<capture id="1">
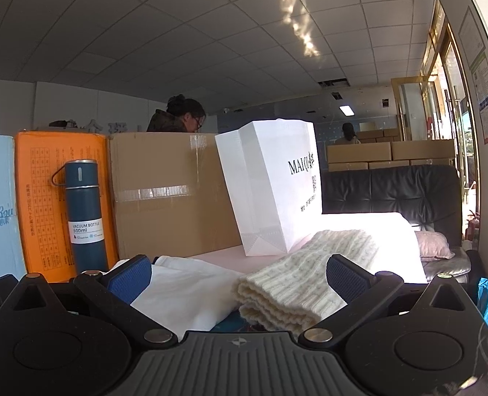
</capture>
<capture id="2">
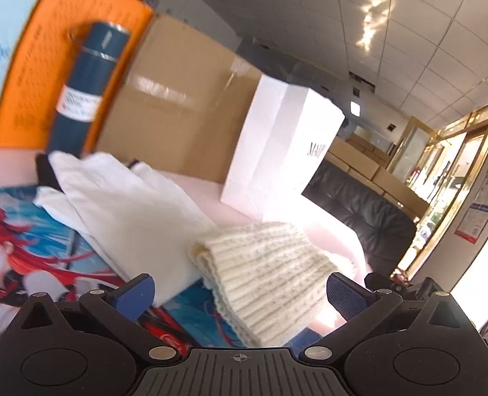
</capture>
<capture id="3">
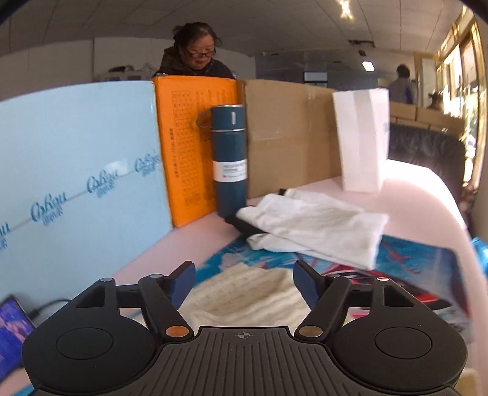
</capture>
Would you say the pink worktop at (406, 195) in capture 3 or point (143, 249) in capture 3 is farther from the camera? the pink worktop at (406, 195) in capture 3
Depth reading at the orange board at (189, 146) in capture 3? 0.41 meters
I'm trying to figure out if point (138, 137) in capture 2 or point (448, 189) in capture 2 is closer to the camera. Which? point (138, 137) in capture 2
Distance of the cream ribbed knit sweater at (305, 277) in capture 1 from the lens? 0.29 meters
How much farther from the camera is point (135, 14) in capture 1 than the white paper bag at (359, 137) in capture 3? 1.65 meters
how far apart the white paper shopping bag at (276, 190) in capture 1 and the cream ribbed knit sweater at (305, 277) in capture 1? 0.25 meters
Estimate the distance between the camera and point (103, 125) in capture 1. 3.96 meters
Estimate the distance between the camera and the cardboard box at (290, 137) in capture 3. 0.54 meters
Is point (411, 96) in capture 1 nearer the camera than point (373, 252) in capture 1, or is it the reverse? point (373, 252) in capture 1
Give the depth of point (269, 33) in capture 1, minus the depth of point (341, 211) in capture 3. 2.44 meters
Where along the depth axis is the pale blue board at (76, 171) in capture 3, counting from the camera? 0.22 meters
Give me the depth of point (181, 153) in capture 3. 0.40 meters
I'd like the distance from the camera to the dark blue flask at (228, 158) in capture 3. 0.41 meters
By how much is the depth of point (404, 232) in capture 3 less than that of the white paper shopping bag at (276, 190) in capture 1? 0.16 meters
